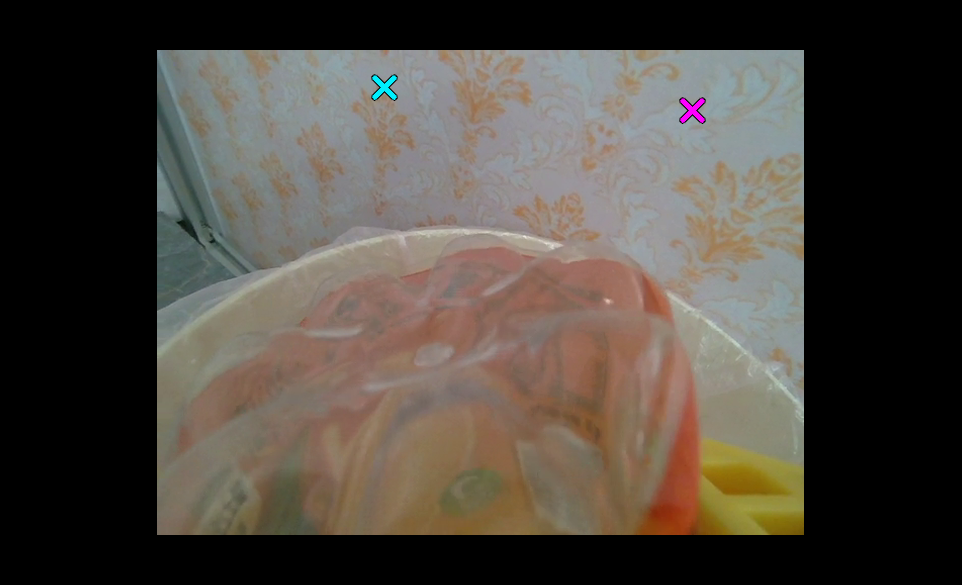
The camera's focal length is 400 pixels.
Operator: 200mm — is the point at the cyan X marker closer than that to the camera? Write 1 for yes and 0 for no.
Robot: 0
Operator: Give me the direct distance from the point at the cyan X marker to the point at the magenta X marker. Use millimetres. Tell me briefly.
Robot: About 182mm apart.
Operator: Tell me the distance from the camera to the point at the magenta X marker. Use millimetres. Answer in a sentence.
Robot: It's roughly 157mm from the lens.
